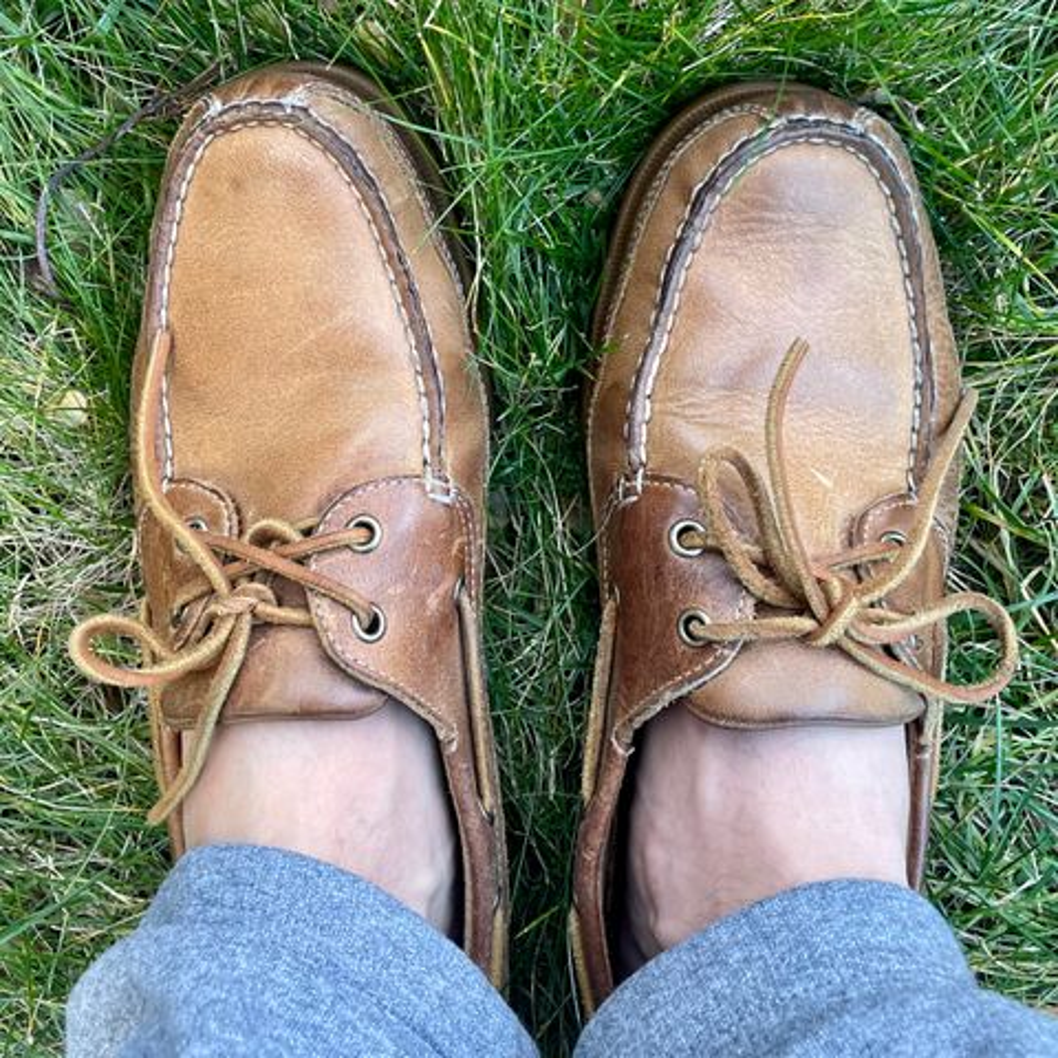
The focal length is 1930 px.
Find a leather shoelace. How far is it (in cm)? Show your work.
Position in the image: (212, 591)
Opposite edges: (159, 821), (168, 336)
Size in pixels = √((168 − 159)² + (821 − 336)²) = 485 px
True size ≈ 13.8 cm
Depth = focal length × true size ÷ size in pixels = 1930 × 13.8 ÷ 485 = 54.9 cm
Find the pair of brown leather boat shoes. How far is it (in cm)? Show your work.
Position in the image: (686, 448)
Opposite edges: (137, 441), (957, 461)
Size in pixels = √((957 − 137)² + (461 − 441)²) = 820 px
True size ≈ 24.1 cm
Depth = focal length × true size ÷ size in pixels = 1930 × 24.1 ÷ 820 = 56.7 cm
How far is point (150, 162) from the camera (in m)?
0.601
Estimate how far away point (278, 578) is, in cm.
56.2
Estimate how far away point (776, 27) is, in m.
0.558
